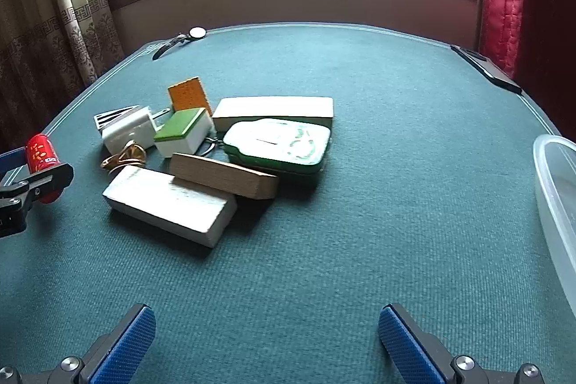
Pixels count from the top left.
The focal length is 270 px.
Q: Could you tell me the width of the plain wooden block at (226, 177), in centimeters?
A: 1.5 centimeters
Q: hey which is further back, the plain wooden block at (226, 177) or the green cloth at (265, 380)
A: The plain wooden block
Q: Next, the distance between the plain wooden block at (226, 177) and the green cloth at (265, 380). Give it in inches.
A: 4.0 inches
